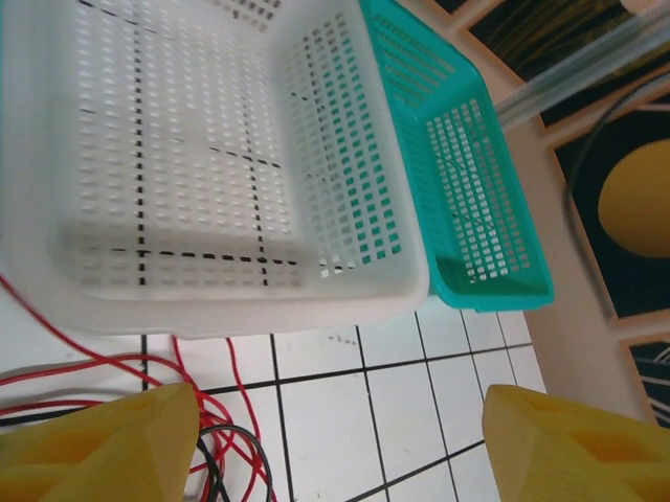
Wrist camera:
Q1. Need the left-right offset of the white basket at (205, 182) wrt the fingertips. Report lengths in m. Answer in JSON. Positive means right.
A1. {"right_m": -0.105}

Q2. How deep is the white basket relative to the fingertips, in the gripper's pointing direction? Report lengths in m. Answer in JSON.
A2. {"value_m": 0.254}

